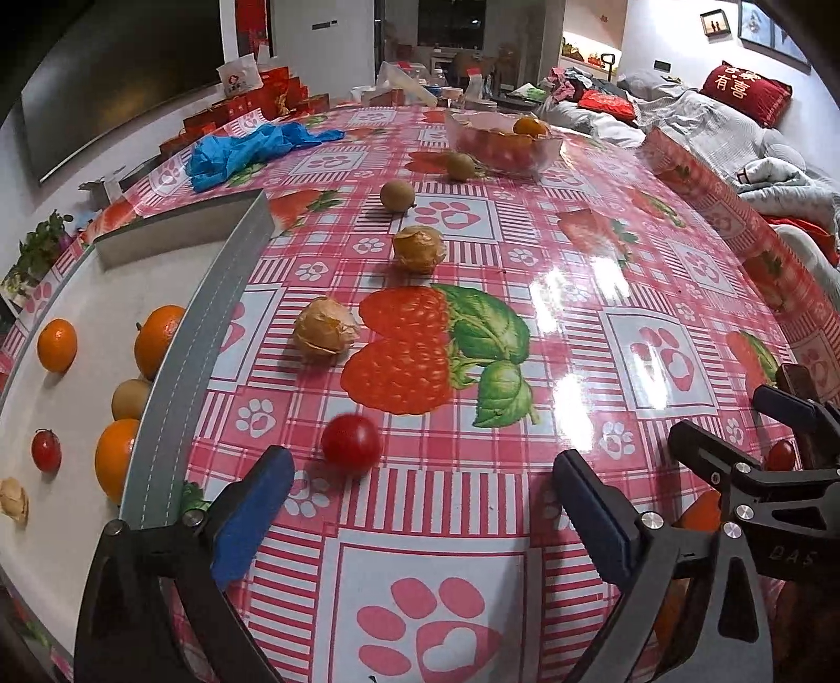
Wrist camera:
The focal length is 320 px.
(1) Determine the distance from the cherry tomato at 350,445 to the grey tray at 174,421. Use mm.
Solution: 77 millimeters.
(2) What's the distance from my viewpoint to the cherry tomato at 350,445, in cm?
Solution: 10.0 centimeters.
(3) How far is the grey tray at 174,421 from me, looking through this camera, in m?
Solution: 0.101 meters.
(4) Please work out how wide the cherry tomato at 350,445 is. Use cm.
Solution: 2.1 centimeters.
